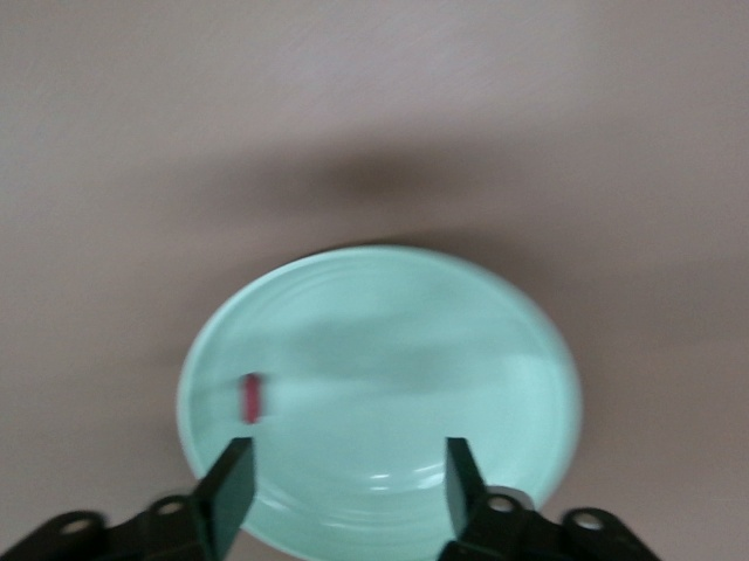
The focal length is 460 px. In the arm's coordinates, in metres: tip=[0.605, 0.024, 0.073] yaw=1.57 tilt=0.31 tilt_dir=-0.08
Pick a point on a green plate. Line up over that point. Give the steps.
Green plate: pixel (386, 351)
Spot straight below the gripper: (361, 349)
Gap right in the picture ≈ 0.014 m
Gap up in the picture ≈ -0.001 m
Picture right, in the arm's axes = (cos(yaw), sin(yaw)) = (cos(1.57), sin(1.57)) = (0.001, 1.000)
Picture up, in the arm's axes = (-sin(yaw), cos(yaw)) = (-1.000, 0.001)
Move = gap right · picture right + gap up · picture up = 0.014 · (0.001, 1.000) + (-0.001) · (-1.000, 0.001) = (0.001, 0.014) m
New position = tip + move = (0.605, 0.024) + (0.001, 0.014) = (0.606, 0.038) m
Length of the move = √(0.001² + 0.014²) = 0.014 m
Lined up before the move (within 0.02 m)? 0.014 < 0.02, so yes
